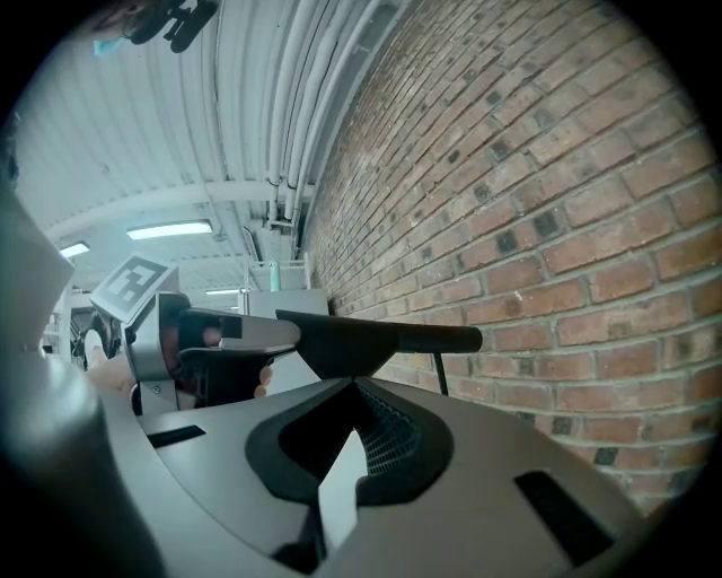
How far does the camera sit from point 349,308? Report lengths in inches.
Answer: Roughly 36.5 inches from the viewpoint.
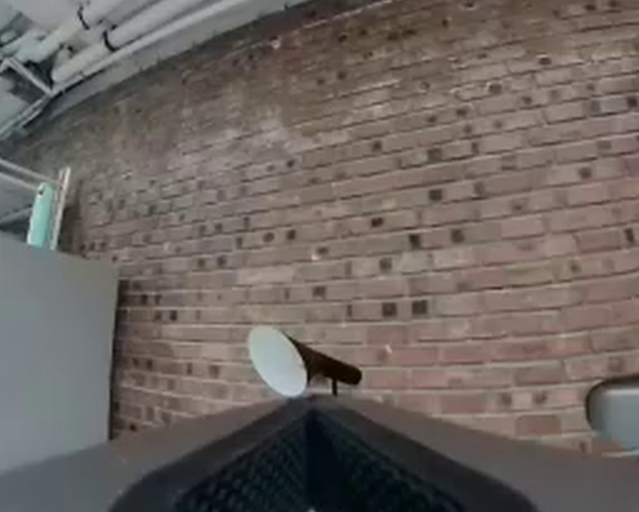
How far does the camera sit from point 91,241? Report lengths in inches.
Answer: Roughly 59.1 inches from the viewpoint.
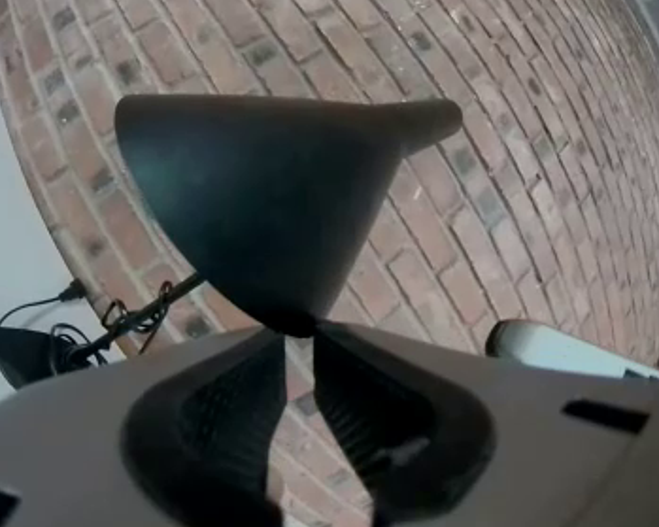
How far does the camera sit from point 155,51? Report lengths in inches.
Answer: Roughly 10.6 inches from the viewpoint.
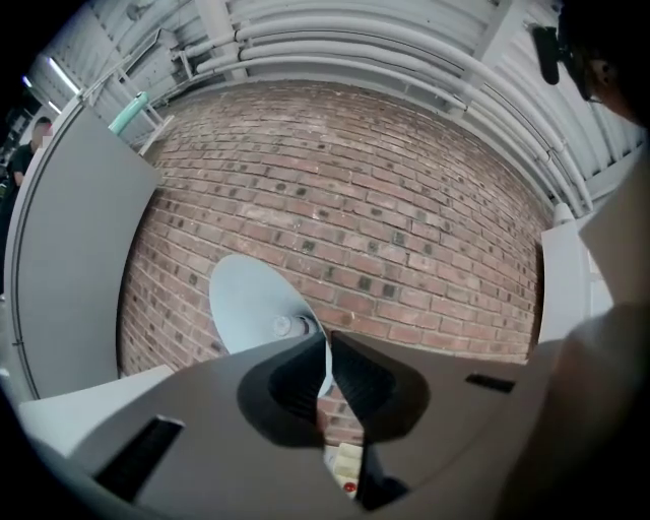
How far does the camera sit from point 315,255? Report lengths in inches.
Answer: Roughly 17.9 inches from the viewpoint.
